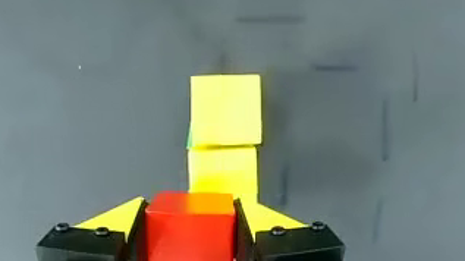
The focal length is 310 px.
The photo places the red cube at column 189, row 225 at a depth of 9.1 cm.
In reality, the yellow cube at column 226, row 100 is 2.9 cm wide.
Looking through the camera, the yellow cube at column 226, row 100 is about 13.0 cm away.
